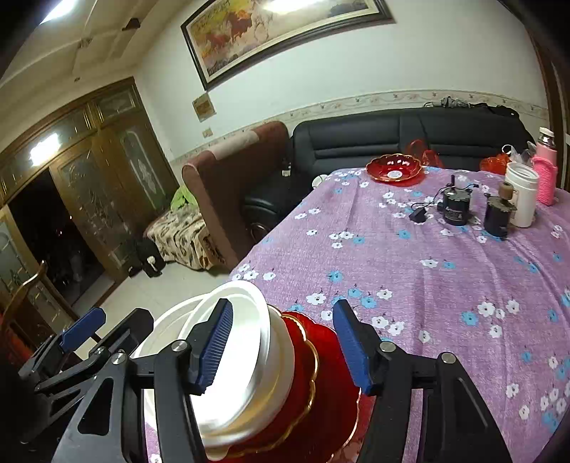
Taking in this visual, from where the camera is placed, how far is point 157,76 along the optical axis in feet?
6.231

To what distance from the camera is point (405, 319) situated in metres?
0.225

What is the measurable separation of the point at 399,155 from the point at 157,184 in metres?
3.174

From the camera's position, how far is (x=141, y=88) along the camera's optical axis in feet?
6.996

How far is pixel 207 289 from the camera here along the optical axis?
165.8 centimetres

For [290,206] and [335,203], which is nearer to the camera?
[335,203]

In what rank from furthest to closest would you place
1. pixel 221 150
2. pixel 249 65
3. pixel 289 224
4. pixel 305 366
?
1. pixel 249 65
2. pixel 221 150
3. pixel 289 224
4. pixel 305 366

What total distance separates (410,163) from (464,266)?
1.293 ft

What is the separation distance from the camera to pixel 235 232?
1466 millimetres

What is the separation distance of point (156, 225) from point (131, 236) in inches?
28.33

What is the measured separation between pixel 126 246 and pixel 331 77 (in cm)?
305.1

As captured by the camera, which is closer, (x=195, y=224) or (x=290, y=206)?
(x=290, y=206)

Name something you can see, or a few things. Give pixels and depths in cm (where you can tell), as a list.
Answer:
- pink bottle (545, 178)
- white cup (521, 198)
- charger (416, 215): 35.1 cm

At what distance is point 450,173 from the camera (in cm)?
43.3

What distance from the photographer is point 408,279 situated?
0.269m

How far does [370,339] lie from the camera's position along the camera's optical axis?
0.080 metres

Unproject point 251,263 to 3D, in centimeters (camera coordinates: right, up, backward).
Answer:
(-5.6, -3.3, -40.4)

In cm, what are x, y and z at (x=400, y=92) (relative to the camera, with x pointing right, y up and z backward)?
(83.8, 107.6, -108.0)
